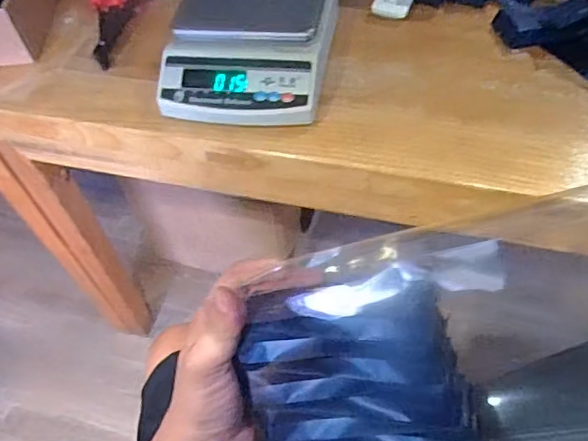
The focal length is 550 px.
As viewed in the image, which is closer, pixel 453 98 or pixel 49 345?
pixel 453 98

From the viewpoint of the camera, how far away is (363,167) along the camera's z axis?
0.628 metres

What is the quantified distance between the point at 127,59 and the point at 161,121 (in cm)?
13.3

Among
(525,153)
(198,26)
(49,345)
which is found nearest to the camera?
(525,153)

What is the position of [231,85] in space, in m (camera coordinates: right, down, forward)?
(-0.073, -0.159, 0.661)

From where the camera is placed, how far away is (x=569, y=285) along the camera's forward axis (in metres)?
1.237

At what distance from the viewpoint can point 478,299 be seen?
4.321 feet

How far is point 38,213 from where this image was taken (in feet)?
3.037

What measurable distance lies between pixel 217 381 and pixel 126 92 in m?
0.487

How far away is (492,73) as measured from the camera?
27.04 inches

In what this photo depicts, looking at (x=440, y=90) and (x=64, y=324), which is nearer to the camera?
(x=440, y=90)

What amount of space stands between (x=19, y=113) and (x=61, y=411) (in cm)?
76.2

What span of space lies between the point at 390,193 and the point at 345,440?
1.134ft

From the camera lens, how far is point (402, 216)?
2.155ft

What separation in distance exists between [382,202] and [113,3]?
0.493 metres

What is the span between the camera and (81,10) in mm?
867

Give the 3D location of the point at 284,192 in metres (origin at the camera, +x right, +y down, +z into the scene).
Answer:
(-0.011, -0.035, 0.687)

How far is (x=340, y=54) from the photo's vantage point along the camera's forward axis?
2.443 feet

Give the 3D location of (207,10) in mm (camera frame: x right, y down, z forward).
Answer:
(-107, -261, 705)

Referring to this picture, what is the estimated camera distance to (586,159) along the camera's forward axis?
23.84 inches

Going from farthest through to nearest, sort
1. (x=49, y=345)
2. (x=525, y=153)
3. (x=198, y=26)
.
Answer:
(x=49, y=345) → (x=198, y=26) → (x=525, y=153)

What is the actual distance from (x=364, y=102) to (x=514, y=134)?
182 mm

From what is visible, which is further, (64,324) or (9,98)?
(64,324)
